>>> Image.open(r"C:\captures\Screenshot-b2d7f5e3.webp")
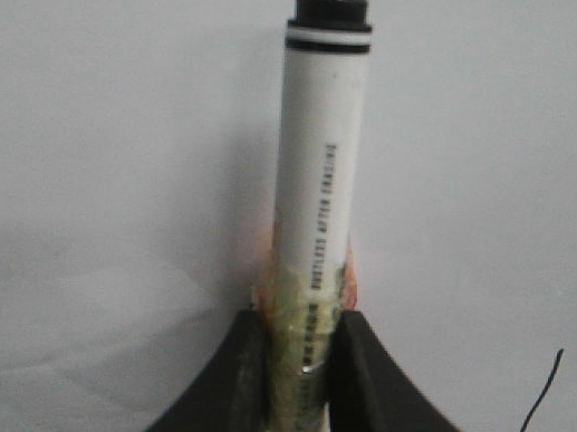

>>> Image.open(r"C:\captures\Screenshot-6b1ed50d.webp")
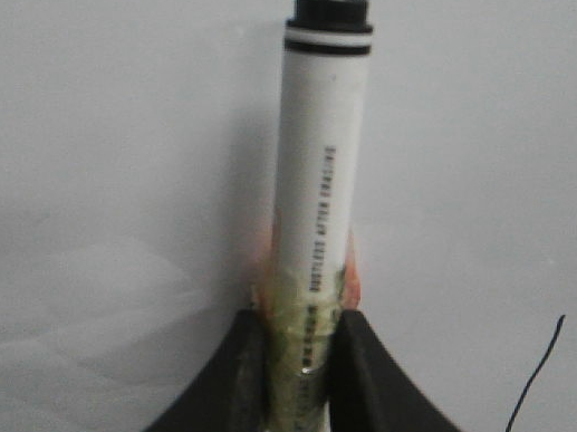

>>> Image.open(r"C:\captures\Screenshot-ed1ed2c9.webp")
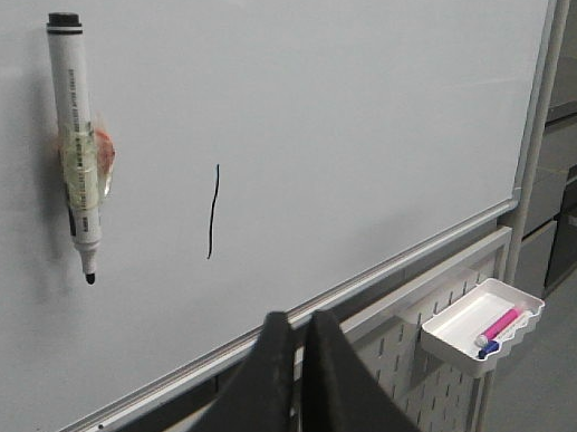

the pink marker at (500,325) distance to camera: 27.8 inches
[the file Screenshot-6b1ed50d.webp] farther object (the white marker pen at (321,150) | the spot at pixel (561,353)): the spot at pixel (561,353)
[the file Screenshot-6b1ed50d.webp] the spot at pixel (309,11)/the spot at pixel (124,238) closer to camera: the spot at pixel (309,11)
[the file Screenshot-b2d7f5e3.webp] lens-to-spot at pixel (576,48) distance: 5.3 inches
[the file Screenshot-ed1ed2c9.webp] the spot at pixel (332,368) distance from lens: 3.5 inches
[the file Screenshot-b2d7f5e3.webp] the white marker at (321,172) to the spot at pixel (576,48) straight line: 3.4 inches
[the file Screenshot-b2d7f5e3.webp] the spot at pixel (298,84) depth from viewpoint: 3.5 inches
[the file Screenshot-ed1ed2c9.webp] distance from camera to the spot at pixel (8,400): 11.3 inches
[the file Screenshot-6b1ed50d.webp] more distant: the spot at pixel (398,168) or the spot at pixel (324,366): the spot at pixel (398,168)
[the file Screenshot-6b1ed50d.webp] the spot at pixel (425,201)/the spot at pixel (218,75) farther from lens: the spot at pixel (425,201)
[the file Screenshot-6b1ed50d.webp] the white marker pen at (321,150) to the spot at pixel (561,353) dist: 5.2 inches
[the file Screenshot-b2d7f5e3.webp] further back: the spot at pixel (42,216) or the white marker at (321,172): the spot at pixel (42,216)
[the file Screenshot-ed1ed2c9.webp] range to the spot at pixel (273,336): 3.9 inches
